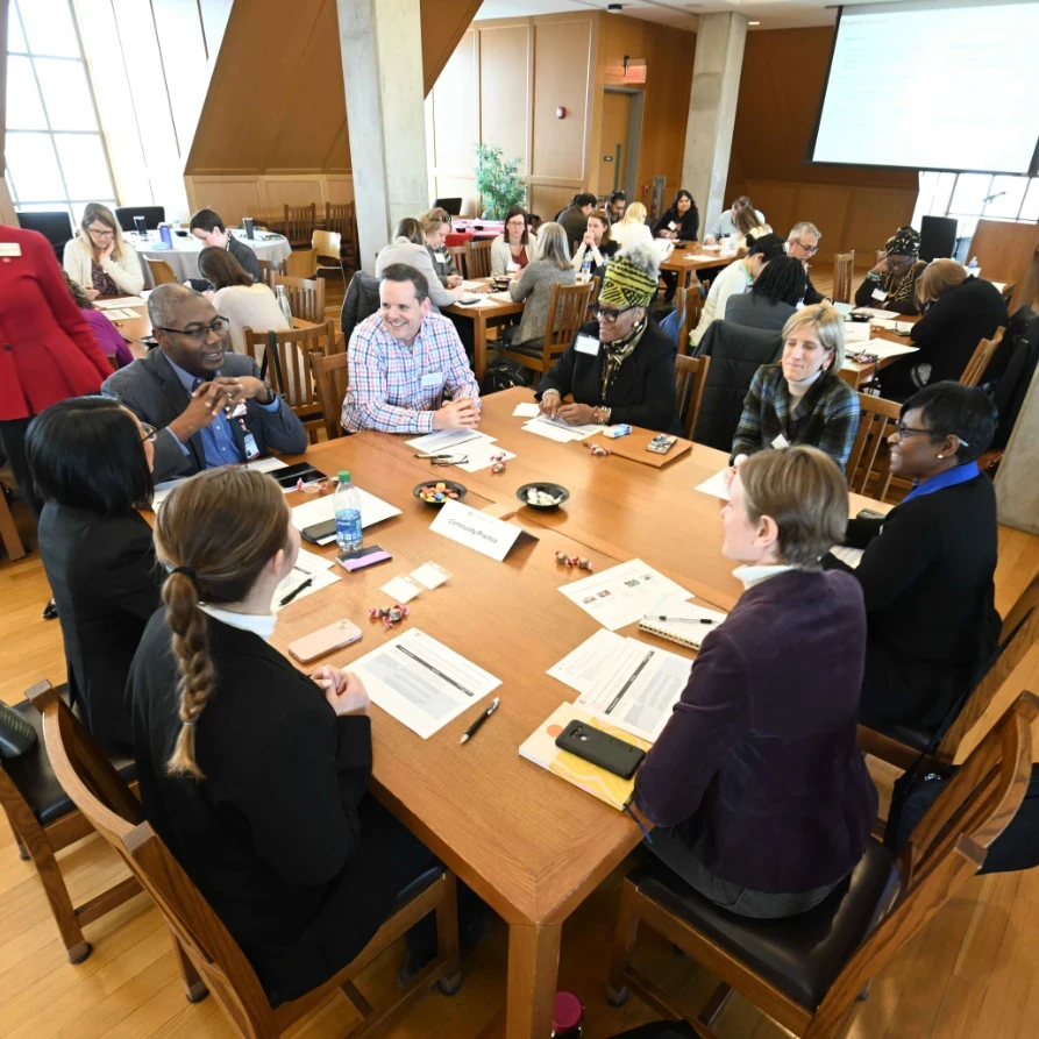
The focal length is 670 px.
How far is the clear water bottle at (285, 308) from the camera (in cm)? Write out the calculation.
Opposite edges: (278, 284), (290, 327)
True size ≈ 27.0 cm
Apparent size = sqrt((290 - 278)^2 + (327 - 284)^2) = 45 px
Distance = focal length * true size / apparent size = 670 * 27.0 / 45 = 402.0 cm
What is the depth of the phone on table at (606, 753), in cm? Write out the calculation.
Opposite edges: (562, 730), (639, 766)
True size ≈ 15.4 cm
Apparent size = sqrt((639 - 562)^2 + (766 - 730)^2) = 85 px
Distance = focal length * true size / apparent size = 670 * 15.4 / 85 = 121.4 cm
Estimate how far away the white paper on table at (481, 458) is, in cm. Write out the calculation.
Opposite edges: (459, 467), (509, 451)
True size ≈ 18.5 cm
Apparent size = sqrt((509 - 459)^2 + (467 - 451)^2) = 52 px
Distance = focal length * true size / apparent size = 670 * 18.5 / 52 = 238.4 cm
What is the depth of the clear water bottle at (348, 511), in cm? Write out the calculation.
Opposite edges: (343, 470), (350, 551)
True size ≈ 21.8 cm
Apparent size = sqrt((350 - 343)^2 + (551 - 470)^2) = 81 px
Distance = focal length * true size / apparent size = 670 * 21.8 / 81 = 180.3 cm
